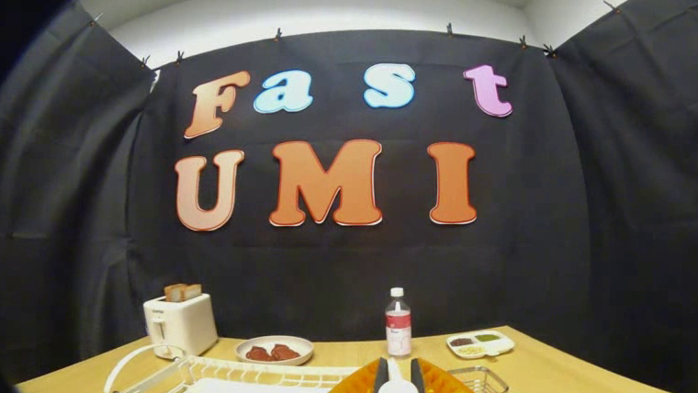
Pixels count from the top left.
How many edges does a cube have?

12 edges

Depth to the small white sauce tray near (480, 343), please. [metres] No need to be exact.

Roughly 0.58 m.

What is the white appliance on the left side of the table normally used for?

Toasting bread

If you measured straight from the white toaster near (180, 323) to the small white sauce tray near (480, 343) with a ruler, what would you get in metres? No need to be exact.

Roughly 0.71 m.

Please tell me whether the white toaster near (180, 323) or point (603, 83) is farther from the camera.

Point (603, 83).

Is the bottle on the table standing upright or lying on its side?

The bottle is standing upright.

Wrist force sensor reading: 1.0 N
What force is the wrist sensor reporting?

1.0 N

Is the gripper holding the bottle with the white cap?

No, the bottle is standing on the table behind the gripper.

